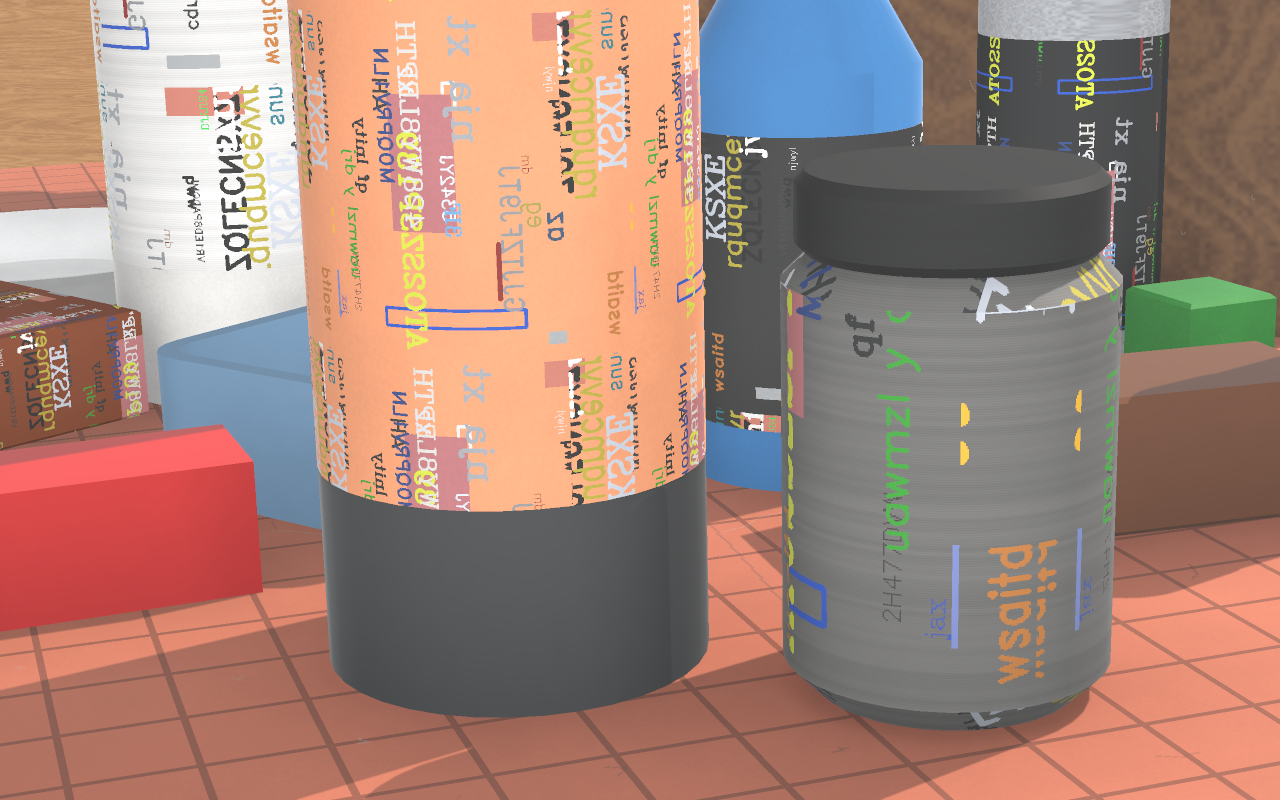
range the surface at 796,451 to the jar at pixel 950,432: 3.3 centimeters.
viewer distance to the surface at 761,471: 53.6 centimeters.
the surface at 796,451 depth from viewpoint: 39.5 centimeters.
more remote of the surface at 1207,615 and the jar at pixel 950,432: The surface at 1207,615.
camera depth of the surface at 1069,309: 37.3 centimeters.
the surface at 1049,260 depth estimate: 37.2 centimeters.
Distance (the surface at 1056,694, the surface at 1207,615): 7.0 centimeters.
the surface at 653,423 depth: 40.3 centimeters.
